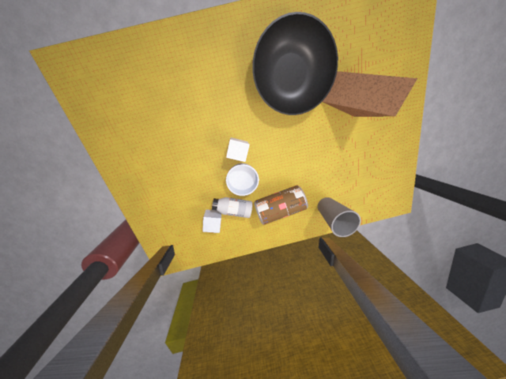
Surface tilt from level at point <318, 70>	34 degrees
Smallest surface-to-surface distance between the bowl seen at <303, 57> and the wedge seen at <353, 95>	1 inch
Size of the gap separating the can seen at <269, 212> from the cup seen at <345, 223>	2 inches
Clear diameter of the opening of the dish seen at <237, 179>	3 inches
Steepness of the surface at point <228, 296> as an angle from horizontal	90 degrees
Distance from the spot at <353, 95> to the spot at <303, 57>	5 inches
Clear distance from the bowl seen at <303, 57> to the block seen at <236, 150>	3 inches
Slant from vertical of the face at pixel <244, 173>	90 degrees
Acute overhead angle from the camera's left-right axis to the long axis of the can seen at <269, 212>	20 degrees
